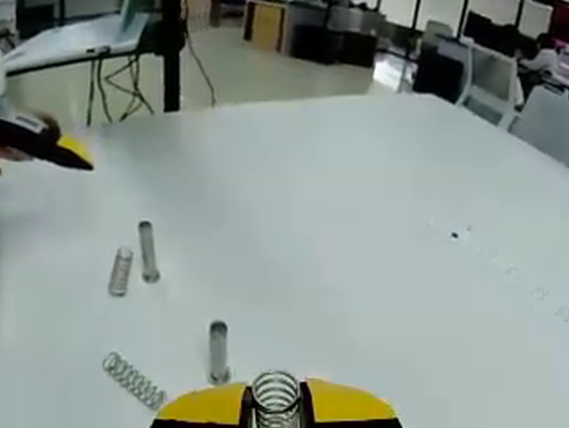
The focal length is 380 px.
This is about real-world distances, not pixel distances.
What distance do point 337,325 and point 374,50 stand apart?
5310 millimetres

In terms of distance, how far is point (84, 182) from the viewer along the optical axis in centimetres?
44.1

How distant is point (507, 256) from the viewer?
0.421 metres

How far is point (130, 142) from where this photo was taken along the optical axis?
547 mm

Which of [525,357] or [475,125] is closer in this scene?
[525,357]

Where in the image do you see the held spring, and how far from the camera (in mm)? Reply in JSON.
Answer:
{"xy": [277, 425], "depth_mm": 116}

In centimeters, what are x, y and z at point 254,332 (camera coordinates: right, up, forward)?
(-2.3, -9.5, 29.0)

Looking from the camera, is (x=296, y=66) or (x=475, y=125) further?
(x=296, y=66)

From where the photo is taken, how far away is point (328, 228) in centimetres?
42.2

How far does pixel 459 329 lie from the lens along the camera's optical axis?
315 millimetres

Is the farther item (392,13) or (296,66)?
(392,13)

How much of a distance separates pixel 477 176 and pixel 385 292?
1.273ft

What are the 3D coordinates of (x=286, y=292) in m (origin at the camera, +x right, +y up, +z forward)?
(0.002, -0.070, 0.333)

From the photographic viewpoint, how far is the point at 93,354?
246mm

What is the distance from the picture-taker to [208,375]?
0.825ft

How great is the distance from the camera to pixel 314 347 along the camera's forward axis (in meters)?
0.286

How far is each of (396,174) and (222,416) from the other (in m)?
0.524

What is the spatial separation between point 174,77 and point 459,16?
557.6cm
